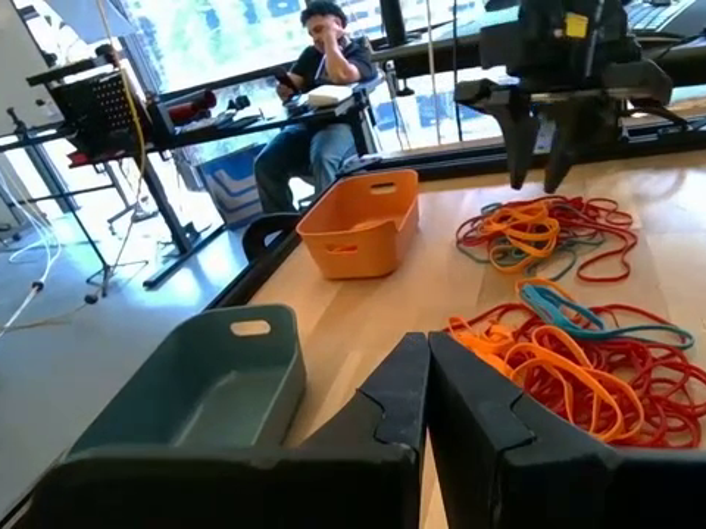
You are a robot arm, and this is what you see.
camera distance difference the surface at (206, 68) vs the surface at (380, 213) (m): 2.88
the surface at (380, 213)–the surface at (84, 83) distance (m): 2.09
range to the surface at (84, 83) (m): 2.14
the surface at (127, 203) or the surface at (665, 315) in front: surface at (665, 315)
range to the surface at (121, 58) (m): 2.13
